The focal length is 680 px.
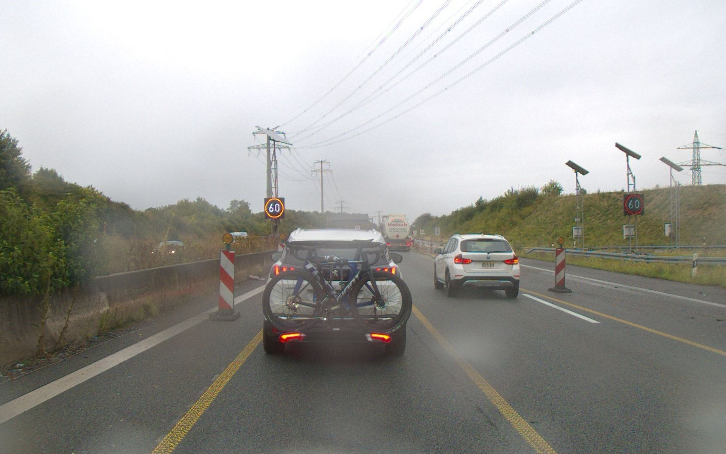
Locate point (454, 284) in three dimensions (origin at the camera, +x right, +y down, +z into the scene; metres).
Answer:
(2.19, 1.33, 16.43)

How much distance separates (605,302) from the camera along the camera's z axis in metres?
16.0

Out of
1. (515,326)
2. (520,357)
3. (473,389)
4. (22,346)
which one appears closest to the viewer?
(473,389)

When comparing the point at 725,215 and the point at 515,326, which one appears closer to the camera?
the point at 515,326

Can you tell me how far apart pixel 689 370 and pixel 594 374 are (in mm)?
1249

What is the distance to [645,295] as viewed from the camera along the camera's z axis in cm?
1809

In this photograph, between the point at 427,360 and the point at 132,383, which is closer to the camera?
the point at 132,383

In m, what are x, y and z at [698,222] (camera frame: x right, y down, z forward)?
(30.83, -0.38, 63.18)

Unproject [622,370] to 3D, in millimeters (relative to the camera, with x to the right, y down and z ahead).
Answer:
(2954, 1561, 7812)

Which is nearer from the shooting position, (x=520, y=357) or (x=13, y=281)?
(x=13, y=281)

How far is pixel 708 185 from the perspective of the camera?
67.9m

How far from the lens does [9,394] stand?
644 cm

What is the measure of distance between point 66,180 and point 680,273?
68790 mm

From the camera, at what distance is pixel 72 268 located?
906 centimetres

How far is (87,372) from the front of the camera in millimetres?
7464

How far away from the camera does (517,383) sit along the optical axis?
7.12 metres

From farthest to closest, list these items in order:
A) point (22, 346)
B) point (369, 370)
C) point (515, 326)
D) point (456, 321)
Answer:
point (456, 321)
point (515, 326)
point (22, 346)
point (369, 370)

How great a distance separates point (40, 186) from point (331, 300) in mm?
74414

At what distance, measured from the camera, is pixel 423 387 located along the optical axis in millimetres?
6946

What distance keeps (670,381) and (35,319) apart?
24.3ft

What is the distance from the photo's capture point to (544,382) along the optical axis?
7.08 metres

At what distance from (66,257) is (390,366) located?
14.8ft

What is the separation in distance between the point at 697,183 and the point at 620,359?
68152 millimetres
